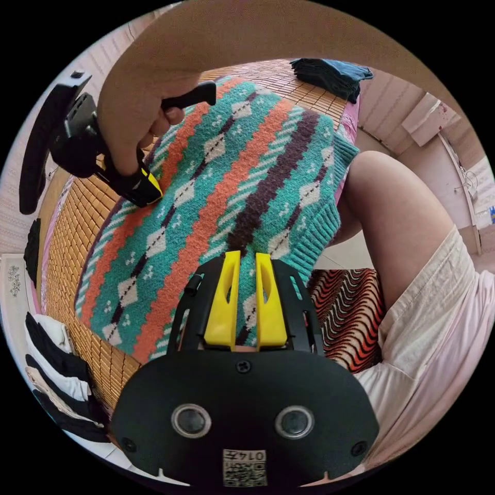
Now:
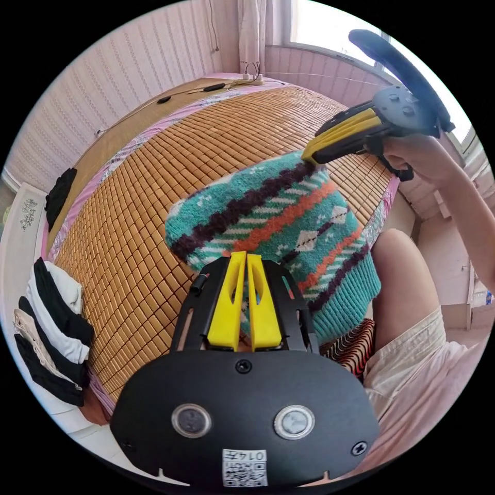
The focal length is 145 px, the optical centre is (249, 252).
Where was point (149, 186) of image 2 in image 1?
[88, 201]
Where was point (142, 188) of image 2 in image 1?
[83, 207]
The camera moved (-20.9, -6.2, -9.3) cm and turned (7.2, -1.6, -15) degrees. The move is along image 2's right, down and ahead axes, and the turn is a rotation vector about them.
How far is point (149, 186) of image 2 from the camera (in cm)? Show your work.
Match in image 1: (88, 201)
Lens distortion: too large to triangulate
Depth ≈ 54.7 cm
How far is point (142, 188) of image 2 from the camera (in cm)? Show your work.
Match in image 1: (83, 207)
Lens distortion: too large to triangulate
Depth ≈ 54.6 cm
